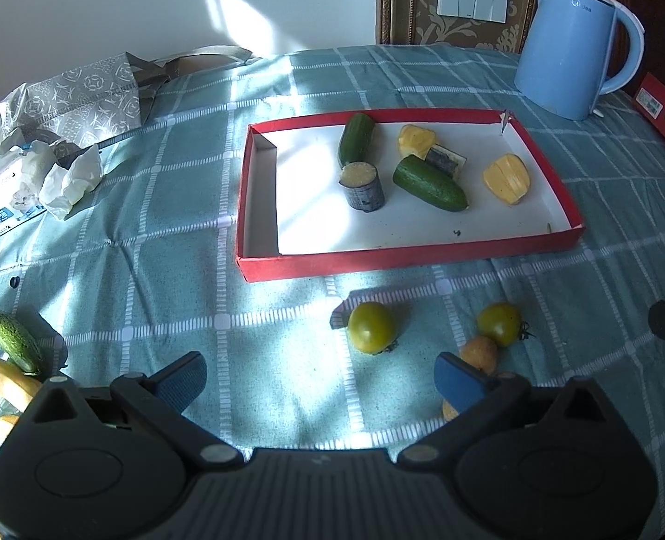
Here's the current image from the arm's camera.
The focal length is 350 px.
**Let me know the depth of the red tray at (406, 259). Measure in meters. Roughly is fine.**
0.27 meters

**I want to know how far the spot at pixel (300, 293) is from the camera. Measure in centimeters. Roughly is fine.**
27 centimeters

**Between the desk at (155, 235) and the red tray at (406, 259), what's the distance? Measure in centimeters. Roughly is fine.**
24 centimeters

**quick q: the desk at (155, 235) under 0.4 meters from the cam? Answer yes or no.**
yes

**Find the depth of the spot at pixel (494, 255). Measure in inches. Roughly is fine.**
11 inches

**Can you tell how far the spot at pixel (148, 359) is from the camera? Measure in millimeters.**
242 millimeters

